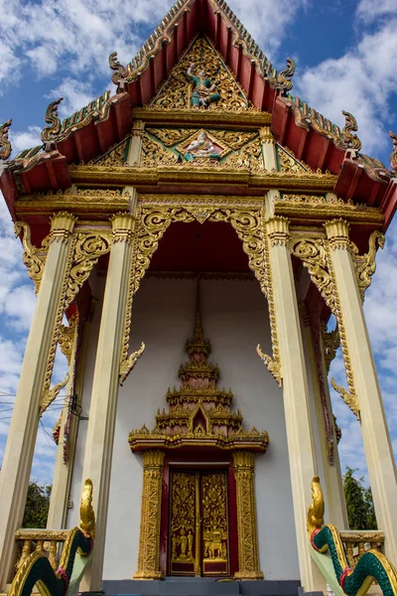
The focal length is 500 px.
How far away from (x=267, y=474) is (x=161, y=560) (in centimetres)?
184

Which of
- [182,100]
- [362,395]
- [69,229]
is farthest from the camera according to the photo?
[182,100]

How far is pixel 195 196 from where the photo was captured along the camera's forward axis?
21.6 feet

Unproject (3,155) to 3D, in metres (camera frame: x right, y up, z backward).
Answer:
(-2.34, 1.71, -5.95)

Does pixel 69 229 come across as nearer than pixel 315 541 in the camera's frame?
No

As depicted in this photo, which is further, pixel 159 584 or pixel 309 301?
pixel 309 301

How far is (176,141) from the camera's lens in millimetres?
7250

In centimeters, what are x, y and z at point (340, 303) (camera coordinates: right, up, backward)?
(165, -6, -576)

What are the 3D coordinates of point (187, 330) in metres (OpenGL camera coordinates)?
(-0.19, -0.54, -8.24)

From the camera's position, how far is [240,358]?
317 inches

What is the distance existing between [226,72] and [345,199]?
3247mm

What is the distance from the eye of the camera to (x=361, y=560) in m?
3.16

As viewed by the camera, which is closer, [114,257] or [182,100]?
[114,257]

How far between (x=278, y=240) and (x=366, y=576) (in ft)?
12.7

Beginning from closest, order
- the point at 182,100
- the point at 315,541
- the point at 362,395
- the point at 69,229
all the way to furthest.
the point at 315,541, the point at 362,395, the point at 69,229, the point at 182,100

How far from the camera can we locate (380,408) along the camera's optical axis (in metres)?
5.07

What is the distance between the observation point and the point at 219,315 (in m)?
8.43

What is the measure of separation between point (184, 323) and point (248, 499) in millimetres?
2920

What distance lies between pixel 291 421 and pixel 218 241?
3722 mm

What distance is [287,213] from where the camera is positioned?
635cm

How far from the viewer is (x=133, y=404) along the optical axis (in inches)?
298

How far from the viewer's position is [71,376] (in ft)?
23.9

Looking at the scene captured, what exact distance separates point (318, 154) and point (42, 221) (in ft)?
12.5
